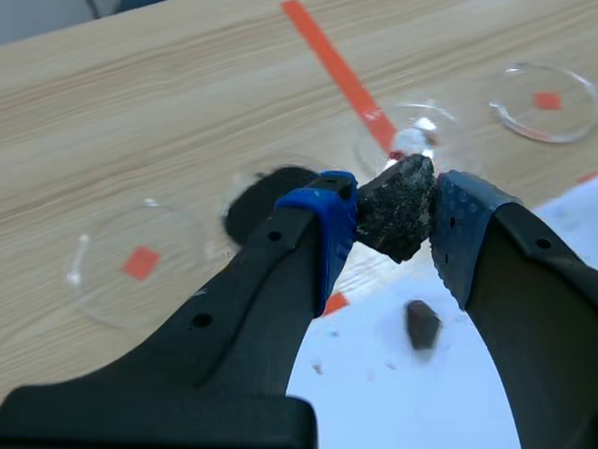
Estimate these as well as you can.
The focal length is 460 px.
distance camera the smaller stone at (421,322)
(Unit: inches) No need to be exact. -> Its depth is about 10 inches.
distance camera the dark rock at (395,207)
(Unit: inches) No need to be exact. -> Its depth is about 6 inches.
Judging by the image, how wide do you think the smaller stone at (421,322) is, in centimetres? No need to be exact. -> Best guess: 2 centimetres.
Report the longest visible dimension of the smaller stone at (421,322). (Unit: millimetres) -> Around 29 millimetres long.
